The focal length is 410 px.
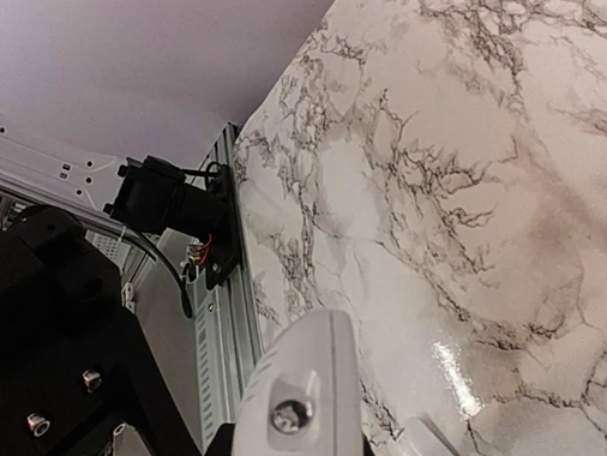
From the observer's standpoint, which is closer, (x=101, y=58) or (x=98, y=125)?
(x=101, y=58)

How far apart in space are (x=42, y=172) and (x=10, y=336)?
367mm

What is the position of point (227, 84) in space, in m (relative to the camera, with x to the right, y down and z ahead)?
(-0.121, -0.232, 0.634)

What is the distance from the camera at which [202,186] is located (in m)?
0.610

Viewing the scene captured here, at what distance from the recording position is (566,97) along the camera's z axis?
194 millimetres

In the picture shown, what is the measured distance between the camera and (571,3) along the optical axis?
0.658 ft

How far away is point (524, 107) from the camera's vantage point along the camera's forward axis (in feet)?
0.714

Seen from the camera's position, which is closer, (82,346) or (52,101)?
(82,346)

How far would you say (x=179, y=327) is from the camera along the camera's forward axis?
54.2 cm

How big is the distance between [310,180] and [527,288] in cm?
24.5

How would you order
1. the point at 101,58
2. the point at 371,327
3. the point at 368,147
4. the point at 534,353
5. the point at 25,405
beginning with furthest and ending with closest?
1. the point at 101,58
2. the point at 368,147
3. the point at 371,327
4. the point at 534,353
5. the point at 25,405

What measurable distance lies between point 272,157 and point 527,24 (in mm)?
322

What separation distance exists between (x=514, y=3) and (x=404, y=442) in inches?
11.77

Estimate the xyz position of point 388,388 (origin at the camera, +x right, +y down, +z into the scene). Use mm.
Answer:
(52, 96, 233)

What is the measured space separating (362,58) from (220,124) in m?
0.355

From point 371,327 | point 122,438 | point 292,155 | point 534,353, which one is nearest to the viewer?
point 534,353

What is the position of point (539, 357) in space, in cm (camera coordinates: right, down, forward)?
(11.1, 6.0, 16.6)

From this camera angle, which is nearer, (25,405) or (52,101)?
(25,405)

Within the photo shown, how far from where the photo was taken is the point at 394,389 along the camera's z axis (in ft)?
0.750

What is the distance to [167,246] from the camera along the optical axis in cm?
72.7

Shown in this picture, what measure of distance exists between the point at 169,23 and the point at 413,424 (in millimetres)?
594

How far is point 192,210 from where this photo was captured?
0.489 m

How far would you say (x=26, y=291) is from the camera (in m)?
0.089
